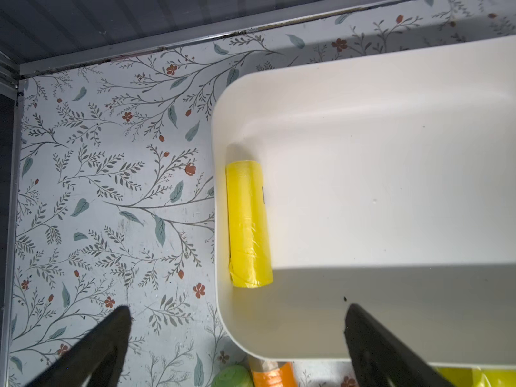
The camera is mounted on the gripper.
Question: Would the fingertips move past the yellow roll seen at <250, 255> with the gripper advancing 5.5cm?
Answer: no

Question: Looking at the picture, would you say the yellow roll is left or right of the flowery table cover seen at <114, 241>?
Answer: right

